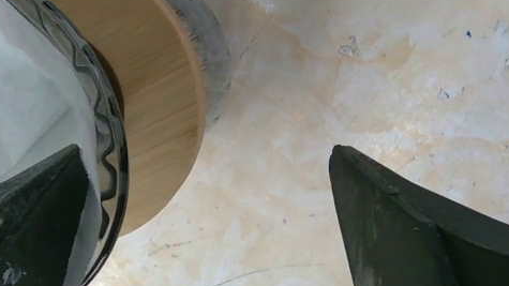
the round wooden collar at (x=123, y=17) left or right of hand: left
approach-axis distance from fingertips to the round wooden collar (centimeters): 4.9
